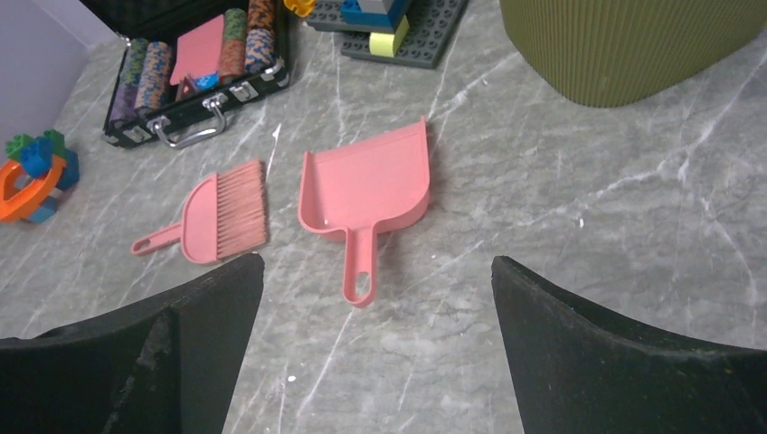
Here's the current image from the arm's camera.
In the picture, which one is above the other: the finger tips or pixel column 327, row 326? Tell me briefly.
In the picture, the finger tips are above pixel column 327, row 326.

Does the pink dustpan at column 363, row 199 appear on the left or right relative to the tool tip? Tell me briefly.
Left.

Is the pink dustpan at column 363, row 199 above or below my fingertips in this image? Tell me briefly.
The pink dustpan at column 363, row 199 appears above the fingertips in the image.

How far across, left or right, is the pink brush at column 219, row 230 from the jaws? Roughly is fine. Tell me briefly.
My estimate is 8 inches left.

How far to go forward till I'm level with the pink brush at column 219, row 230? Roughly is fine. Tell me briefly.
8 inches ahead.

